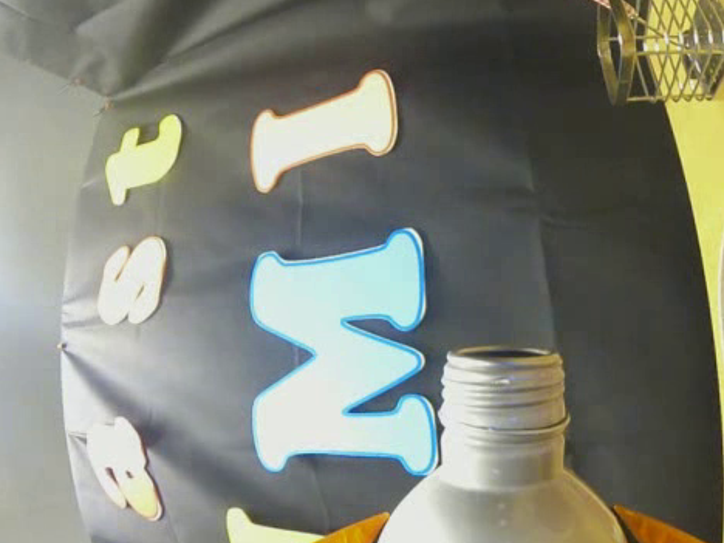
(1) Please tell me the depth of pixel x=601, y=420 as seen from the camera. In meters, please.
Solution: 0.506 m
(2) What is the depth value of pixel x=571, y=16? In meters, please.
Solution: 0.646 m
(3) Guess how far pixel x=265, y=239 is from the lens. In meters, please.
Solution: 0.808 m
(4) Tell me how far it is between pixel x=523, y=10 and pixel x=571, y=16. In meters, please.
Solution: 0.079 m
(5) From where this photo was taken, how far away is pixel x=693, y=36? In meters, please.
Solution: 0.270 m
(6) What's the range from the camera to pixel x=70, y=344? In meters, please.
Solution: 1.089 m
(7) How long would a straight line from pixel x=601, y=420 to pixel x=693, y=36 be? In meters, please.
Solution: 0.466 m
